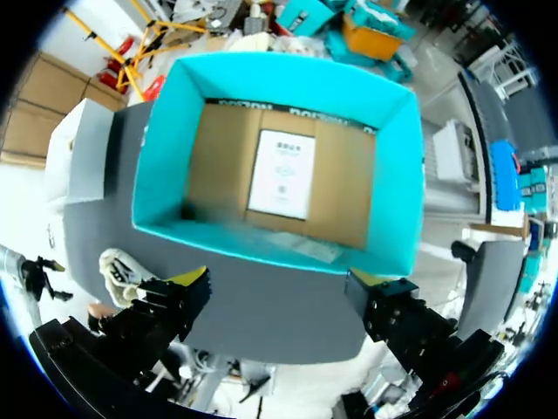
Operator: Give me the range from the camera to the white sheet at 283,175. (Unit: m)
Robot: 0.350 meters
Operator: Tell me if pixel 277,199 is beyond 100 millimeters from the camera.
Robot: yes
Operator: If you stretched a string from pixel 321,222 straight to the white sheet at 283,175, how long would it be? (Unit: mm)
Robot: 114 millimeters
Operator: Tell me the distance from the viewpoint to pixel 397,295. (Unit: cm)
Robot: 6.5 centimeters
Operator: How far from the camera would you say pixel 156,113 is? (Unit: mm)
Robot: 206 millimeters
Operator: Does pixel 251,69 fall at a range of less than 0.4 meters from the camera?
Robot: yes
